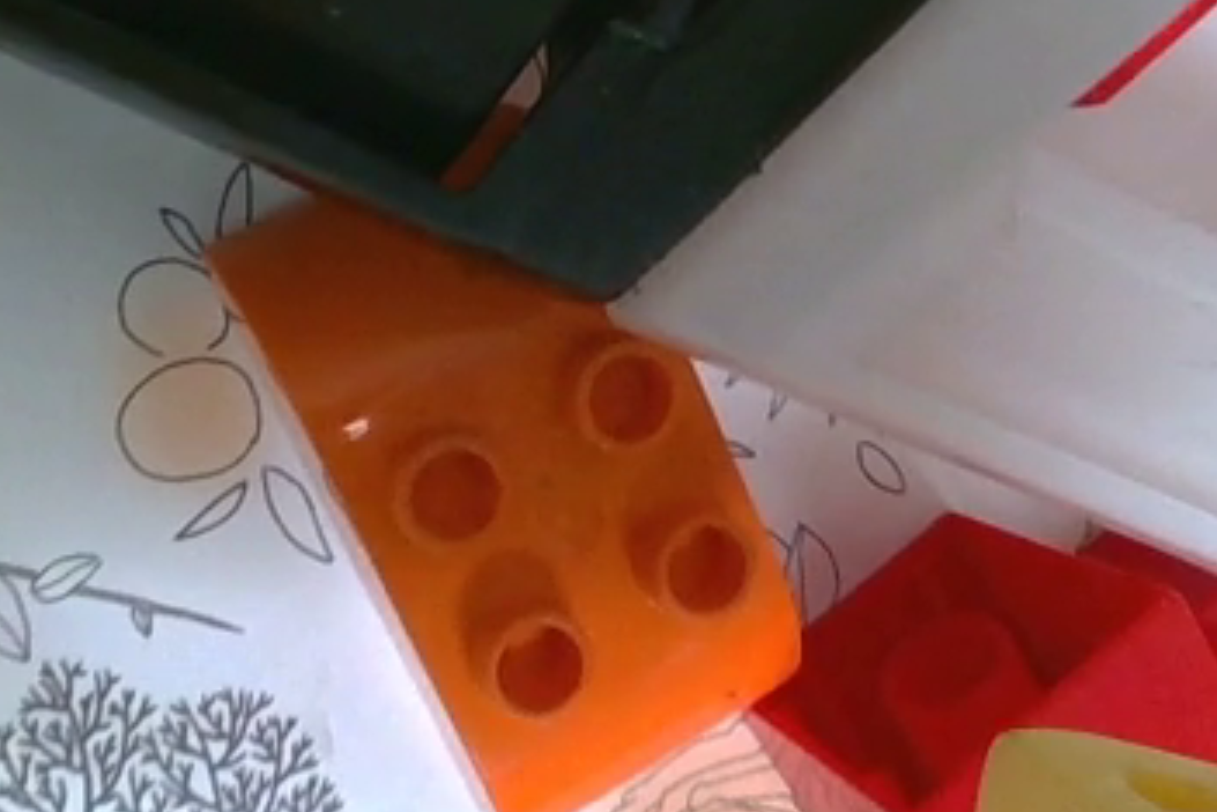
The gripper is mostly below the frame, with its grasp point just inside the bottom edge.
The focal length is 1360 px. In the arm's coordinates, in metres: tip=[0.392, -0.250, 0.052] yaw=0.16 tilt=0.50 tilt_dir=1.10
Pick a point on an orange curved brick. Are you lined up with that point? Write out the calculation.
Orange curved brick: at (528, 466)
Going straight down, the gripper lands at: (375, 670)
Offset right in the image ≈ 0.010 m
Offset up in the image ≈ 0.020 m
Image right, in the arm's axes = (cos(yaw), sin(yaw)) = (cos(0.16), sin(0.16)) = (0.987, 0.159)
Image up, in the arm's axes = (-sin(yaw), cos(yaw)) = (-0.159, 0.987)
Move = offset right × image right + offset up × image up = 0.010 × (0.987, 0.159) + 0.020 × (-0.159, 0.987) = (0.007, 0.021) m
Goal = tip + move = (0.392, -0.250) + (0.007, 0.021) = (0.399, -0.229) m
Length of the move = √(0.007² + 0.021²) = 0.022 m
Lined up (within 0.02 m)? 0.022 ≥ 0.02, so no
